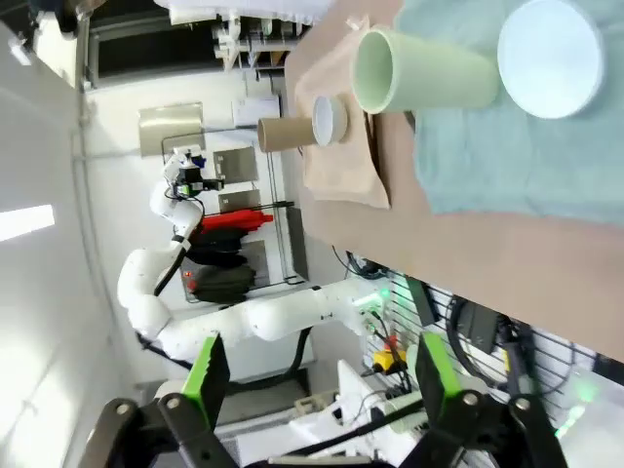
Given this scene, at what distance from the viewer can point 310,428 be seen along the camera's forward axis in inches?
46.99

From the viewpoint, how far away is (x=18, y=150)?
2.202 meters

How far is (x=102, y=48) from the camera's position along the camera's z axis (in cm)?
321.9

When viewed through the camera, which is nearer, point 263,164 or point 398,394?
point 398,394

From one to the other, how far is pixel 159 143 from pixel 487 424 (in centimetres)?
431.1

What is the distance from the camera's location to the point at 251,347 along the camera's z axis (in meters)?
4.759

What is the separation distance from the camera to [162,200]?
1052mm

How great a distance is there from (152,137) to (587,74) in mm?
4252

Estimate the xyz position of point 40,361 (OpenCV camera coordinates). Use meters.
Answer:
(-2.349, 1.025, 2.279)

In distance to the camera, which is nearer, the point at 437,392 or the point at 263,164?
the point at 437,392

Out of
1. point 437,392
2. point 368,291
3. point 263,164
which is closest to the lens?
point 437,392

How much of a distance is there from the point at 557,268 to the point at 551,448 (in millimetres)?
332

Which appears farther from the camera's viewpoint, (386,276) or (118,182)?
(118,182)

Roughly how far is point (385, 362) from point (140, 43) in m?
4.238

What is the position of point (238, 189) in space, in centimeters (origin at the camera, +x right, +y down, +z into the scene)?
(-92.9, -65.4, 430.9)

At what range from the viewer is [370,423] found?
650mm

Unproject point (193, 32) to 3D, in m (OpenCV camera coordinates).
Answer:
(-1.418, -2.486, 3.525)

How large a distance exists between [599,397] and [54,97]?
4.235 m

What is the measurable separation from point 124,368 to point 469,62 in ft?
16.411

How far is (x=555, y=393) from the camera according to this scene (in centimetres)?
47.2

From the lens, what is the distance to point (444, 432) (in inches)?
3.13

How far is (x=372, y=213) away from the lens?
713 millimetres

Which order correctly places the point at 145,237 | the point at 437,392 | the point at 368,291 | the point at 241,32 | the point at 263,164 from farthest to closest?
the point at 263,164 → the point at 145,237 → the point at 241,32 → the point at 368,291 → the point at 437,392
